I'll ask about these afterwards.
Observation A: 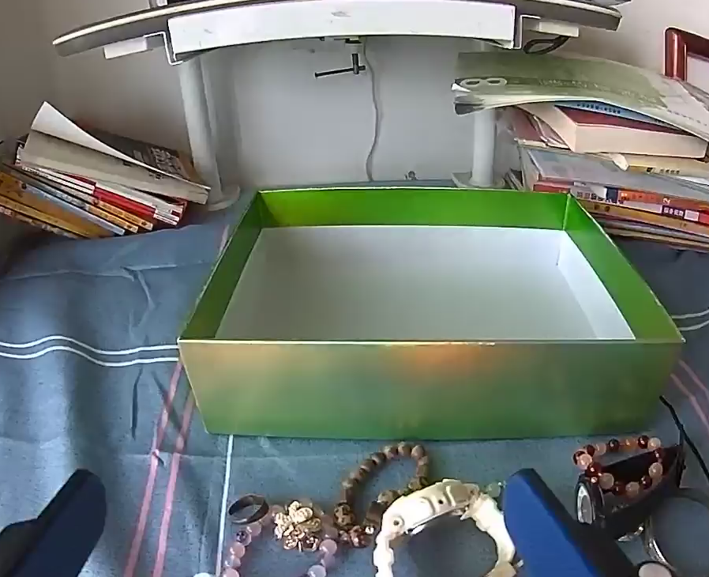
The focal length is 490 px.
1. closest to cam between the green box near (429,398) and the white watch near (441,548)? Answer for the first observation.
the white watch
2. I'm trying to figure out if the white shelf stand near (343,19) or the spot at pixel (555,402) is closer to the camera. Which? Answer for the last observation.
the spot at pixel (555,402)
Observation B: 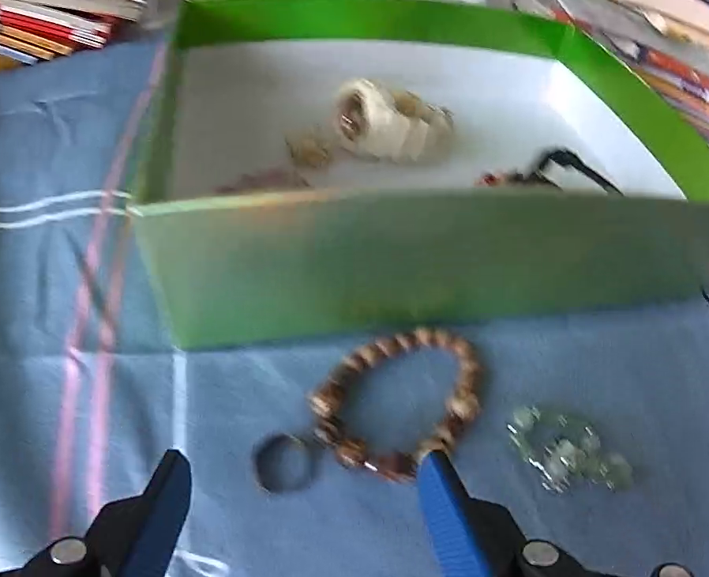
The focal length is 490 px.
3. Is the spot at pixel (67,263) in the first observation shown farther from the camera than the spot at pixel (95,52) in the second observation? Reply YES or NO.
YES
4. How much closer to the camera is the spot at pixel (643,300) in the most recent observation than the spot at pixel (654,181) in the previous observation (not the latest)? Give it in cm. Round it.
19cm
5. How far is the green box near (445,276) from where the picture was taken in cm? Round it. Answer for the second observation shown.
approx. 17cm
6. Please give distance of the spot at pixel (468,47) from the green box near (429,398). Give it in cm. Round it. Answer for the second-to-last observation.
approx. 47cm
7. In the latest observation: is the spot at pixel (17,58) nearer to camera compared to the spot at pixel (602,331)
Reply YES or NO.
NO
